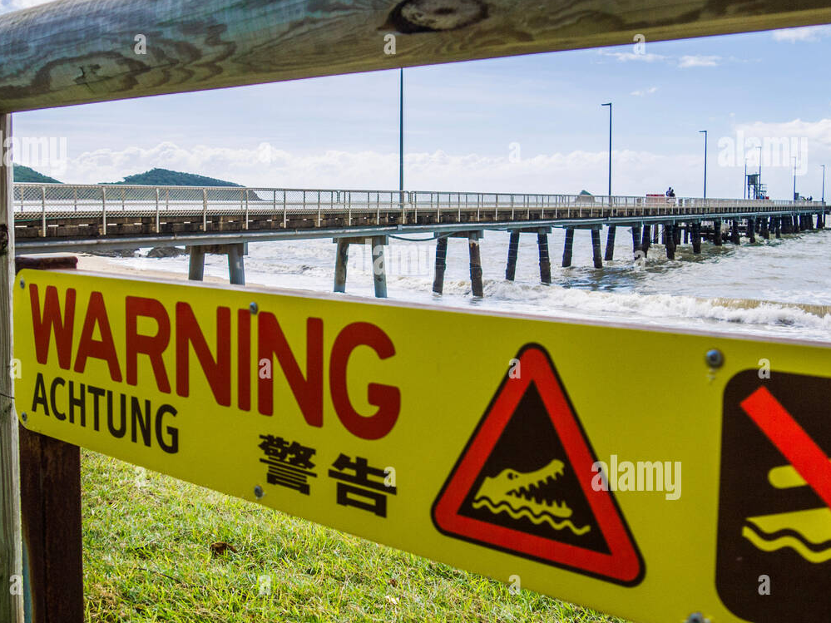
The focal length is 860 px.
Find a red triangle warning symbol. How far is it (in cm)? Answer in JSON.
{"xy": [536, 483], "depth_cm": 73.6}
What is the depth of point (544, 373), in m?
0.728
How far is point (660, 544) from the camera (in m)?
0.680
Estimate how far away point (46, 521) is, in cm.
108.5
